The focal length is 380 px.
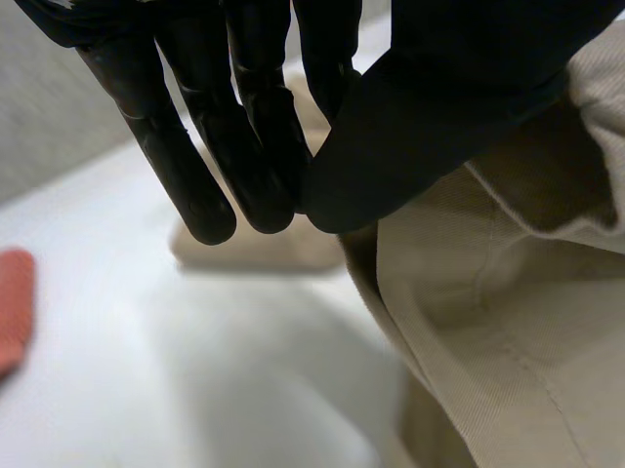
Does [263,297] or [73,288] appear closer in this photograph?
[263,297]

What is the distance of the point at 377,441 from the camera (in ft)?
0.553

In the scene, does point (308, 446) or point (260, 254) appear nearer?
point (308, 446)

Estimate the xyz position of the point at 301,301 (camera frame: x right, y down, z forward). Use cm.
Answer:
(-0.8, 4.0, 23.9)

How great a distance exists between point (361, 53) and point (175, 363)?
0.617 m

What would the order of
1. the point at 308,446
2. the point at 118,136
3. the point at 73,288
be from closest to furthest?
the point at 308,446 → the point at 73,288 → the point at 118,136

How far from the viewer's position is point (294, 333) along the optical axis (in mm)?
221

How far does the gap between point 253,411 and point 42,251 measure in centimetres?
33.9

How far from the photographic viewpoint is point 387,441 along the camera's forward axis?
16.8 centimetres

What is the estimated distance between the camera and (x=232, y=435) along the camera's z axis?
0.183 m

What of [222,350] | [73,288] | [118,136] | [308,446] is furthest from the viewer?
[118,136]

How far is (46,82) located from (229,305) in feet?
1.780

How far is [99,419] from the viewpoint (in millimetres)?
209

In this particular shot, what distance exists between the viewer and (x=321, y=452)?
0.561ft

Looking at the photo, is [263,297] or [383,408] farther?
[263,297]

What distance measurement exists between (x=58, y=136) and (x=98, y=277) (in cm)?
40.1

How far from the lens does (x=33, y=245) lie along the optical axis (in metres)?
0.421

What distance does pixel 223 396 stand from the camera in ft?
0.661

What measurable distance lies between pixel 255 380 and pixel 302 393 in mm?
27

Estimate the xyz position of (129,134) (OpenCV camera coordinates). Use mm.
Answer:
(-319, -179, 661)

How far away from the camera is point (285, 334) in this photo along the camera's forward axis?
0.222m

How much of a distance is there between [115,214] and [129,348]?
0.224m

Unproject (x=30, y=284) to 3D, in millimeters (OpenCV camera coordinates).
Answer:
(-254, 42, 341)
